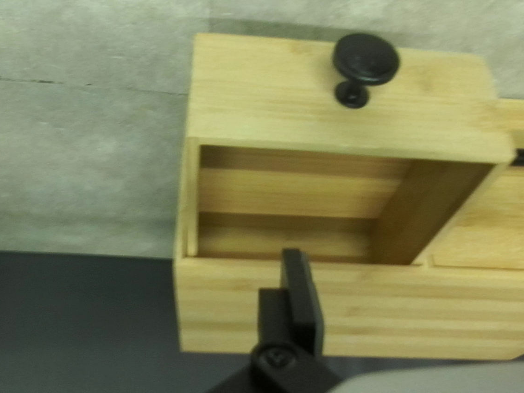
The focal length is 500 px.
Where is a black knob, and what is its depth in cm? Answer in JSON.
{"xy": [366, 56], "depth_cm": 22.3}
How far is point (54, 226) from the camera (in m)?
0.610
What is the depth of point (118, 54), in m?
0.375
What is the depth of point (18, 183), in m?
0.529
